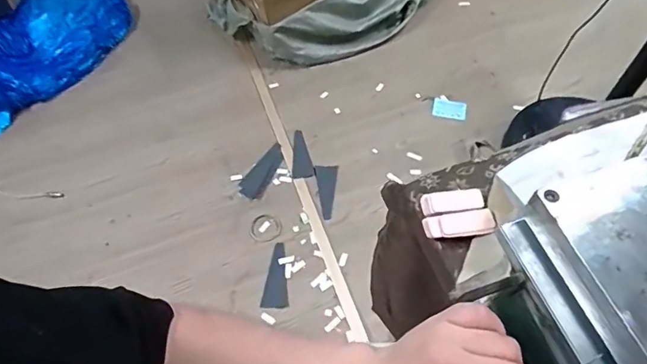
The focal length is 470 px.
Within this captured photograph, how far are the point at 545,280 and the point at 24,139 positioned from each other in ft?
5.269

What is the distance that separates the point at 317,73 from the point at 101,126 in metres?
0.738

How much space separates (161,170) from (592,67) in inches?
56.06

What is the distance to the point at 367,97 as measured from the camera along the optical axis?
157.4 centimetres

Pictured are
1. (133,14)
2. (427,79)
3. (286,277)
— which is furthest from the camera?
(133,14)

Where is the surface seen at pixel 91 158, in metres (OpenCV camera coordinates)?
(-0.730, -0.073, 1.473)

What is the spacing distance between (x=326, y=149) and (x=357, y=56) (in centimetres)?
41.7

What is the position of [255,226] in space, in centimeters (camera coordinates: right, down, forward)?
(-19.4, 12.6, 132.1)

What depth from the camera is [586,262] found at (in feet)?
1.027

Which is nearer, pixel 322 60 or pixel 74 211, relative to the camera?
pixel 74 211

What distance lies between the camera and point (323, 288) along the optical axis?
121.2cm

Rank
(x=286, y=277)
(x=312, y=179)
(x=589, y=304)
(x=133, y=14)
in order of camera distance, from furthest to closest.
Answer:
(x=133, y=14) → (x=312, y=179) → (x=286, y=277) → (x=589, y=304)

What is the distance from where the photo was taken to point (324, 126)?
60.18 inches

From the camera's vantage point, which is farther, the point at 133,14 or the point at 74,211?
the point at 133,14

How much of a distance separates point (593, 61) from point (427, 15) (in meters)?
0.563

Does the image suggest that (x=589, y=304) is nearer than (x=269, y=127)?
Yes

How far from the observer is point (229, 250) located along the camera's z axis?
127.5cm

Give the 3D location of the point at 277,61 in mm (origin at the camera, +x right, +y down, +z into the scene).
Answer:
(-164, -425, 1655)

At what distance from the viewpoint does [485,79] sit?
4.959 ft

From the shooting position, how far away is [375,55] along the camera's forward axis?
1.650 meters

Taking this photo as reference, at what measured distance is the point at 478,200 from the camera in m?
0.463

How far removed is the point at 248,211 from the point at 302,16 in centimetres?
66.8

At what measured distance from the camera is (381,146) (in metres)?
1.480
